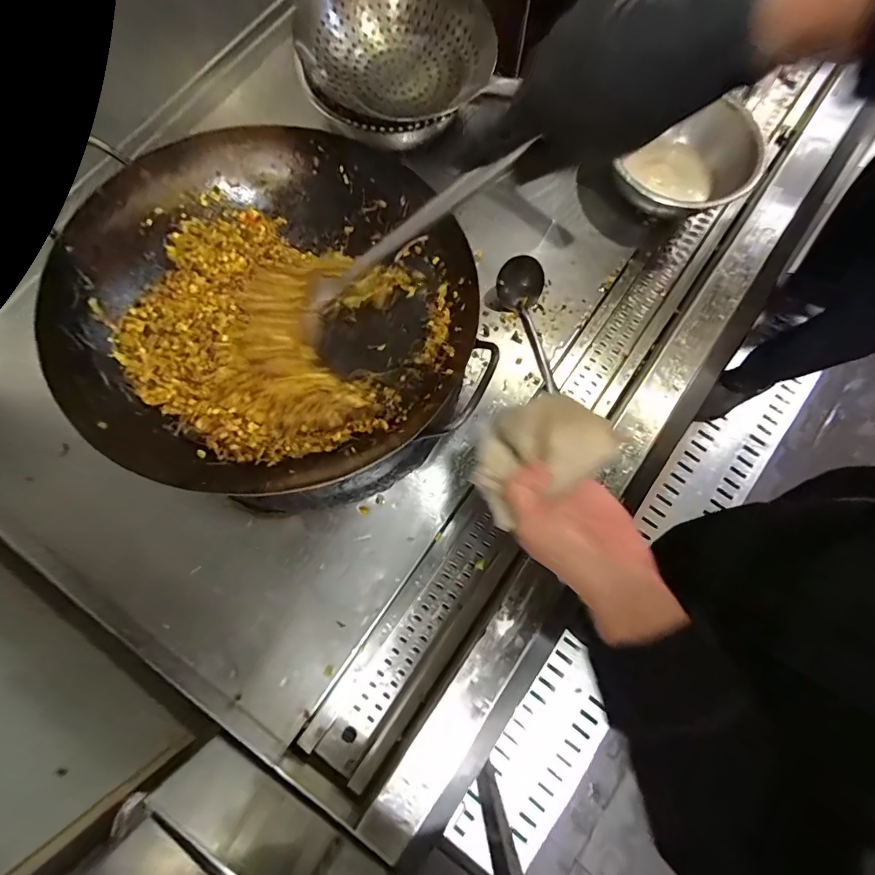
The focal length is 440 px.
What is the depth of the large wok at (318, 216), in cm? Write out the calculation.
Opposite edges: (37, 345), (498, 348)
True span ~ 48.4 cm
Span in the image = sqrt((498 - 37)**2 + (348 - 345)**2) = 461 px
Distance from the camera = focal length * true span / span in the image = 440 * 48.4 / 461 = 46.2 cm
